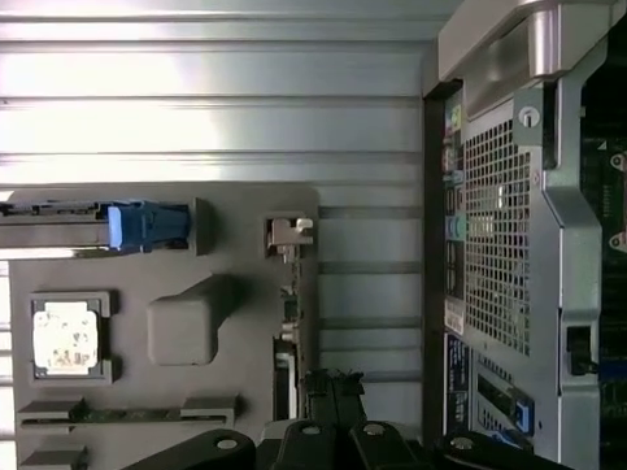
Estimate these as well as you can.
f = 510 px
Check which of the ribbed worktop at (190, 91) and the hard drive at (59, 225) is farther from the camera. The ribbed worktop is more distant.
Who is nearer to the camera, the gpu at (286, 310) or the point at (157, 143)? the gpu at (286, 310)
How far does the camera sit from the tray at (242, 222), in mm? It's roughly 359 millimeters from the lens.
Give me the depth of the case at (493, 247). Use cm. It's 27.0 centimeters away.
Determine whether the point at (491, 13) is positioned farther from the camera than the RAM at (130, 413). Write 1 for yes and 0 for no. 0
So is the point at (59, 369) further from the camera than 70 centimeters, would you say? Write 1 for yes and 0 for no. 0
